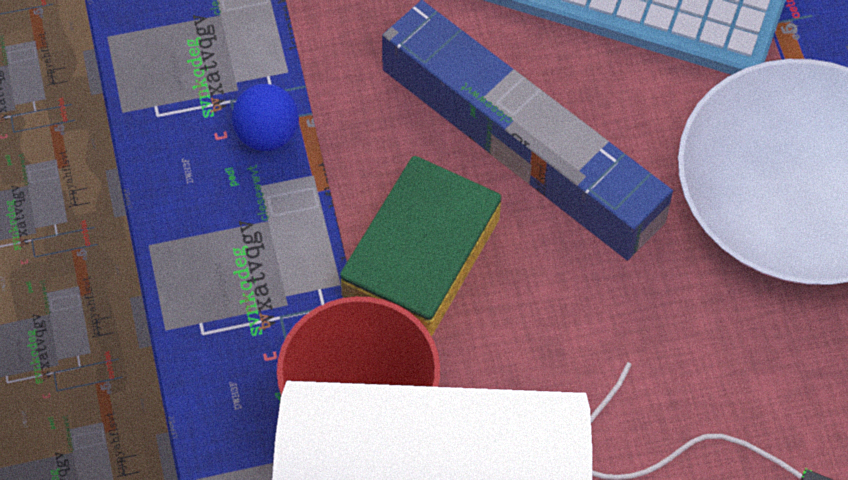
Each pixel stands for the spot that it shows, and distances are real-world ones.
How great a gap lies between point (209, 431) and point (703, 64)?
0.41m

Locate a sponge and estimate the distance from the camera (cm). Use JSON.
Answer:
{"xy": [422, 241], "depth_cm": 125.1}

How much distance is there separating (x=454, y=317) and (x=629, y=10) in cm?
24.8

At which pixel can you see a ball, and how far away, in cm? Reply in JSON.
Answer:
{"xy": [265, 117], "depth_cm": 128.4}

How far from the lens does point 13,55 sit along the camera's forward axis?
2.38m

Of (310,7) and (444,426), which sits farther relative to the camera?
(310,7)

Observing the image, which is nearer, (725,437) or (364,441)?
(364,441)

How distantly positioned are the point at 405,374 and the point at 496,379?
0.227 feet

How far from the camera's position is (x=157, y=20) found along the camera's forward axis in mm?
1366

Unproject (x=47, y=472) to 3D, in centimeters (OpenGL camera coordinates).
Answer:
(-39.2, -24.2, -212.9)

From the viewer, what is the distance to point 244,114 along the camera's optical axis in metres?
1.29

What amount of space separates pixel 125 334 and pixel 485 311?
39.85 inches

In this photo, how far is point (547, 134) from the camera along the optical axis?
4.180 ft

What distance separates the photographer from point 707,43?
1.34 metres

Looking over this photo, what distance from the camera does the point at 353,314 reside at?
117.0cm

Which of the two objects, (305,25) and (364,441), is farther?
(305,25)

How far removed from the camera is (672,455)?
1214mm

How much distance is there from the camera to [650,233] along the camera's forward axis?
1280mm

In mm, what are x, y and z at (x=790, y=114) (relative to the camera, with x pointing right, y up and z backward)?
(236, 81, -1314)
